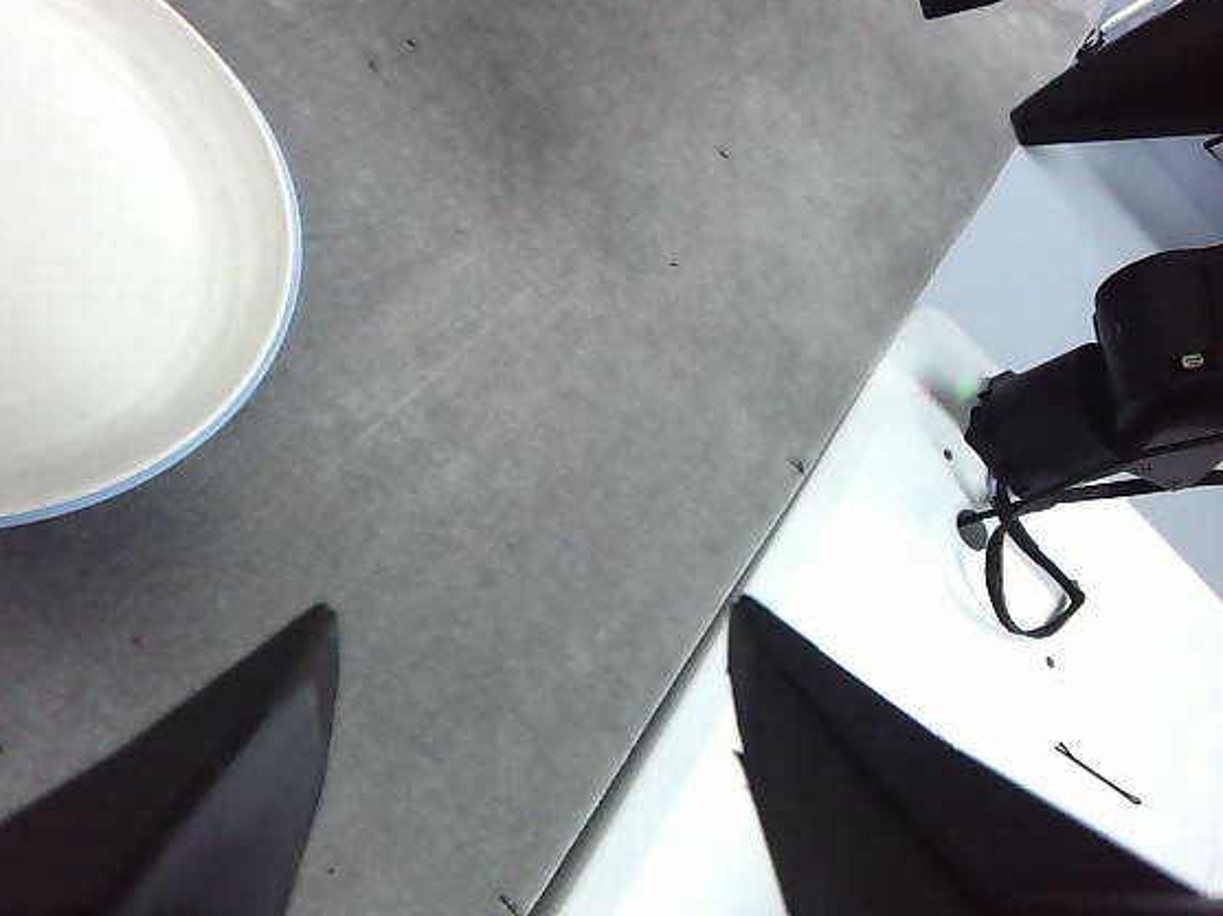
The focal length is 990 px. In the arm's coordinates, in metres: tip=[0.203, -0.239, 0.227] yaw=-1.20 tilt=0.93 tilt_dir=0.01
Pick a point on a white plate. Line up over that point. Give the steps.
White plate: pixel (60, 229)
Going straight down, the gripper lands at: (239, 803)
Error right in the image ≈ -0.080 m
Error up in the image ≈ 0.160 m
Image right, in the arm's axes = (cos(yaw), sin(yaw)) = (cos(-1.20), sin(-1.20)) = (0.362, -0.932)
Image up, in the arm's axes = (-sin(yaw), cos(yaw)) = (0.932, 0.362)
Move = error right * image right + error up * image up = -0.080 * (0.362, -0.932) + 0.160 * (0.932, 0.362) = (0.120, 0.132) m
Target = tip + move = (0.203, -0.239) + (0.120, 0.132) = (0.323, -0.107) m
Distance to move = sqrt(0.120^2 + 0.132^2) = 0.178 m
Already lined up (within 0.02 m)? 0.178 >= 0.02, so no
